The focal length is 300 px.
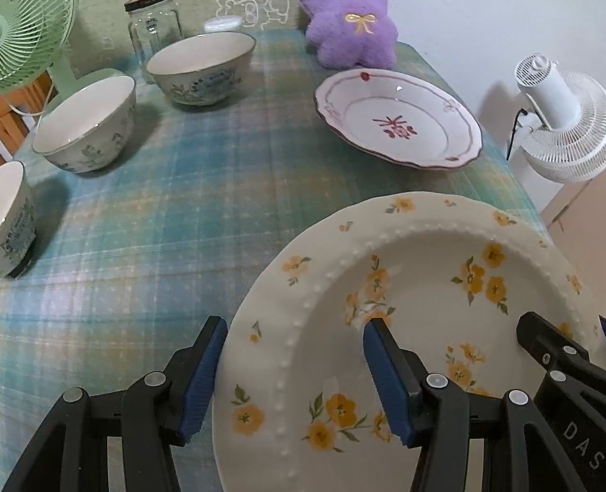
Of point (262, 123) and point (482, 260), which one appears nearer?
point (482, 260)

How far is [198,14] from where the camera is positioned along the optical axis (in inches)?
14.48

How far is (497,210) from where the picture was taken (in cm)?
14.2

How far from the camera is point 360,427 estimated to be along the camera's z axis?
104mm

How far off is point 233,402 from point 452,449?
0.071 m

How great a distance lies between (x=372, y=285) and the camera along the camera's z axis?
0.131 meters

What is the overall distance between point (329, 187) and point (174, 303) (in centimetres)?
15.3

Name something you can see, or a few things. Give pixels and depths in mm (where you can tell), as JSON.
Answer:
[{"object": "glass jar", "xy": [153, 24]}, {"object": "purple plush toy", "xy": [348, 12], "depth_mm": 303}, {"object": "green fan", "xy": [10, 16]}]

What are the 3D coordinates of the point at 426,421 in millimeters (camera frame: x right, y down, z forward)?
(33, 46, 63)

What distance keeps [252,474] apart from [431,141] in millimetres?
311

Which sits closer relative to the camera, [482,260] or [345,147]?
[482,260]

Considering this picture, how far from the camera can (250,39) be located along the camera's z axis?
26.9cm

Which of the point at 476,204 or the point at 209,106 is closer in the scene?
the point at 476,204

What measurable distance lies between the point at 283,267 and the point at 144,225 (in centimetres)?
16.2

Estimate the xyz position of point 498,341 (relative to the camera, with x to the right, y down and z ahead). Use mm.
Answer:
(102, 49, 123)

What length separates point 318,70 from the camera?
35.5 cm

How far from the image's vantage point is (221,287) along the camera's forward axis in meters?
0.196

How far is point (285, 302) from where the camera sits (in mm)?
111
